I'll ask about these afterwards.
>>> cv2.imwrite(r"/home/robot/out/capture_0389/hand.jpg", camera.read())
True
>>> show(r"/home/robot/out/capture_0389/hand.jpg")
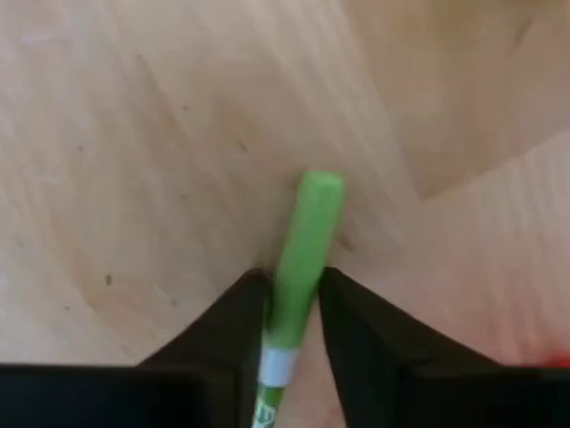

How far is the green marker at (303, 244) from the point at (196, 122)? 3.7cm.
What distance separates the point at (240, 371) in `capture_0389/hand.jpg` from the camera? 6.2cm.
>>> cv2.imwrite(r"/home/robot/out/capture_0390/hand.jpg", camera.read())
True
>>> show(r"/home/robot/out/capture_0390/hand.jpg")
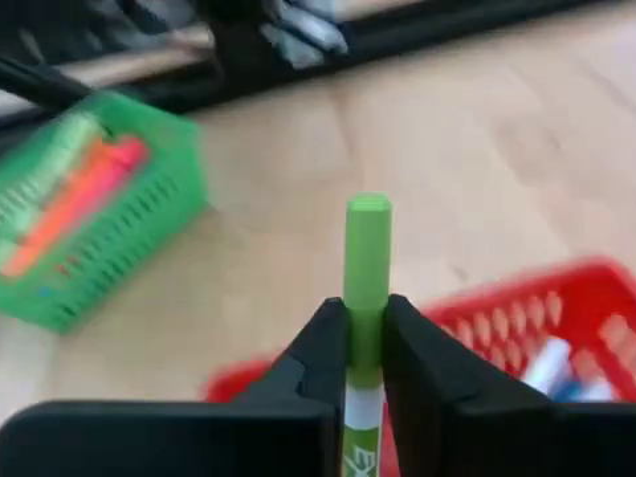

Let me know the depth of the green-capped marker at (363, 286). 9.1cm.
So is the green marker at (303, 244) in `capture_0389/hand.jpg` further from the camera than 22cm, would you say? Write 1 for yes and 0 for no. 0
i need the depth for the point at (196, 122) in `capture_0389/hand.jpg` 8.6cm.
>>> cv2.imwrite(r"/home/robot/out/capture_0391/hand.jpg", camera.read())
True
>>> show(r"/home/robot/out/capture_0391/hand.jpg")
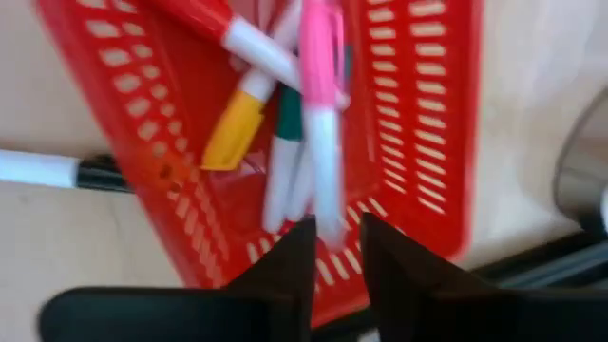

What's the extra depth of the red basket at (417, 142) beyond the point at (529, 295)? 9.5cm.
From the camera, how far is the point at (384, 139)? 14.9cm.
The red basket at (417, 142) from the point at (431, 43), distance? 4.0cm.
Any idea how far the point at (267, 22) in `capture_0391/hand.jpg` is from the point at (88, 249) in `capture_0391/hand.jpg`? 12.6cm.
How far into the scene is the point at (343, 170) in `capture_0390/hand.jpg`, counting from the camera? 29.2cm.
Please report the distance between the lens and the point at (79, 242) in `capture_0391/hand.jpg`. 13.5cm.
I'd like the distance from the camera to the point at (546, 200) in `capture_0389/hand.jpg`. 10.3cm.
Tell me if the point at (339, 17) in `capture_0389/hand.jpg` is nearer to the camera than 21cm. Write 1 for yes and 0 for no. 1
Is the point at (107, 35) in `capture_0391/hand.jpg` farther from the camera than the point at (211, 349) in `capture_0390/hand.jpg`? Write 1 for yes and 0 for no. 0
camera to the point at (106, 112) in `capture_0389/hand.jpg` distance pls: 8.2cm.
